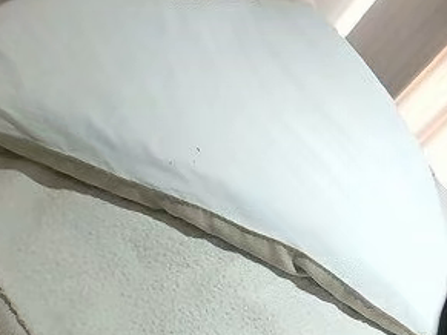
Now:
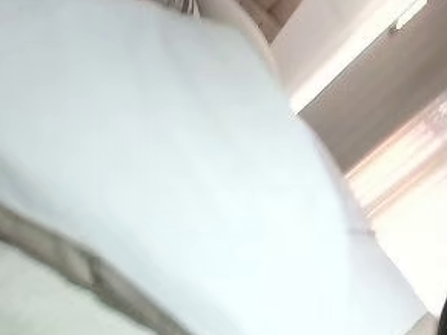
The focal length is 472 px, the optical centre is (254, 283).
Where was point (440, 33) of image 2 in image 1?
out of view
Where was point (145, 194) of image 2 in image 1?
[307, 193]
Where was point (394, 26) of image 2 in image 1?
out of view
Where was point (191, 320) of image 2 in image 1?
[366, 292]
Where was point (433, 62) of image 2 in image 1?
out of view
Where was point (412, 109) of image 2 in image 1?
out of view
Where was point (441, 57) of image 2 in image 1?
out of view
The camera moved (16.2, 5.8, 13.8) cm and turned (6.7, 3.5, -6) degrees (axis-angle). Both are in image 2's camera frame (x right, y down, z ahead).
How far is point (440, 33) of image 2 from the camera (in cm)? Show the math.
Same point in image 1: out of view, so can't triangulate
Depth by eye ~ 292.7 cm
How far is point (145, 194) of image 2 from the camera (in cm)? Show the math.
Same point in image 1: (307, 193)
Lens distortion: small
With the camera's turn undone = (307, 193) rotated by (-6.7, -3.5, 6) degrees = (283, 254)
Parallax in x = 283 - 145 = 138 px
Pixels from centre = 283 - 254 = 29 px
Depth = (focal length * move right - pixels from centre * move ahead) / parallax = (472 * 16.2 - 29 * 13.8) / 138 = (7646.4 - 400.2) / 138 = 7246.2 / 138 = 52.5 cm
